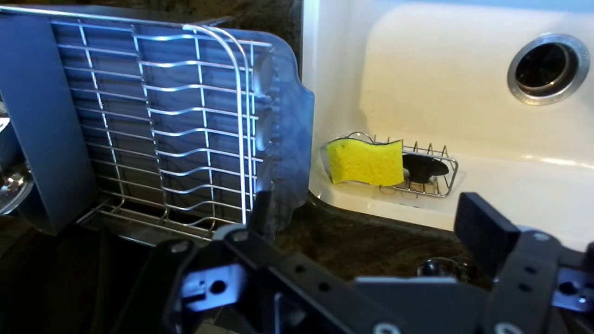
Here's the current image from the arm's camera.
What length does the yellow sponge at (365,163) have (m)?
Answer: roughly 0.113 m
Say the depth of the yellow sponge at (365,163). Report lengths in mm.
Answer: roughly 534 mm
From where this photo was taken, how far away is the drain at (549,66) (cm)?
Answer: roughly 56.5 cm
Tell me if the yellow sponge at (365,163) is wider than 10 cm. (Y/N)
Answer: N
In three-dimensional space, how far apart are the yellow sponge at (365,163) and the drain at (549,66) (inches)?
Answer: roughly 13.8 in
